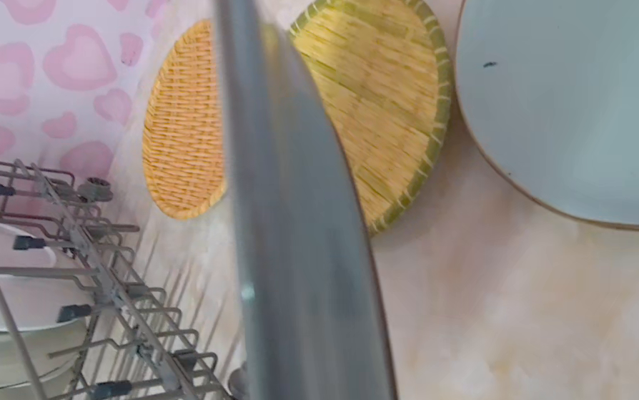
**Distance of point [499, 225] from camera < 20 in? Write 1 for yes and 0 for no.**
1

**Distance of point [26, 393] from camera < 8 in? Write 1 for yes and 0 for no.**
0

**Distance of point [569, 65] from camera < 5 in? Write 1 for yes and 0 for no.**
0

